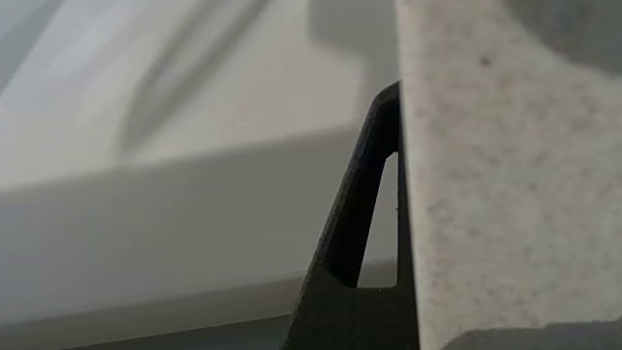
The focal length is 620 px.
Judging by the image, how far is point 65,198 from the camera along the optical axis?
0.866ft

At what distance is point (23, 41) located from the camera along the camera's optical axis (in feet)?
1.21

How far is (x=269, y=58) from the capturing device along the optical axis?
0.940 feet

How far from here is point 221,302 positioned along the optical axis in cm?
20.5

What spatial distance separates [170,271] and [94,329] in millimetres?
28

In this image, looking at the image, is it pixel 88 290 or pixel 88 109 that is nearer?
pixel 88 290

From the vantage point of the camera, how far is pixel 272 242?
214 mm

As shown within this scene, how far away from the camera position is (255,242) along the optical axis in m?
0.22

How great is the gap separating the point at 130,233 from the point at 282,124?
0.07 metres

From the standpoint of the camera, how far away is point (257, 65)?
0.937 feet

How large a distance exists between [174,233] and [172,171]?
0.107 ft

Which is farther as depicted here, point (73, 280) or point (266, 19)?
point (266, 19)

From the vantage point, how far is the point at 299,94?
262mm

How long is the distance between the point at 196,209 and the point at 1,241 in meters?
0.08

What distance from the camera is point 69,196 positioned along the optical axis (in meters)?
0.26

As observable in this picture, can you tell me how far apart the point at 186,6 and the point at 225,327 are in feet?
0.67

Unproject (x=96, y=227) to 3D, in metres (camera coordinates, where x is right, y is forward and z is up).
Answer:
(-0.078, 0.247, -0.018)

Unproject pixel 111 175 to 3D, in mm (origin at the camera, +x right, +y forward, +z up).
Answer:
(-79, 265, 1)

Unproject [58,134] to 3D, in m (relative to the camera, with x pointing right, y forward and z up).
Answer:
(-0.111, 0.295, 0.019)
